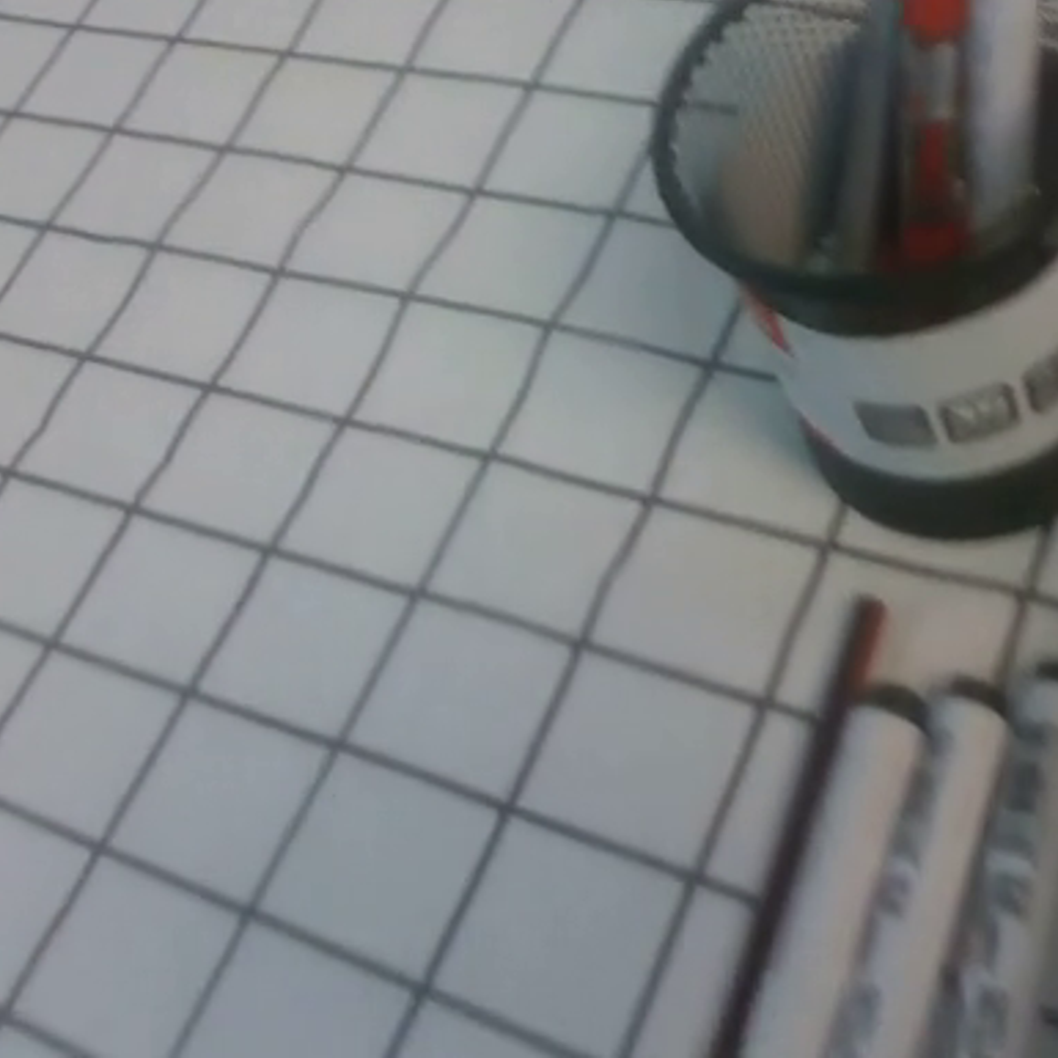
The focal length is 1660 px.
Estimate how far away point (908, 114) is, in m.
0.330
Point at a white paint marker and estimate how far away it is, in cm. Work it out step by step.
Location: (878, 757)
Opposite edges: (805, 865), (875, 888)
Apparent size = √((875 - 805)² + (888 - 865)²) = 74 px
Physical size ≈ 1.5 cm
Depth = focal length · physical size / apparent size = 1660 · 1.5 / 74 = 33.6 cm
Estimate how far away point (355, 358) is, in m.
0.469
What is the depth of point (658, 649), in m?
0.386
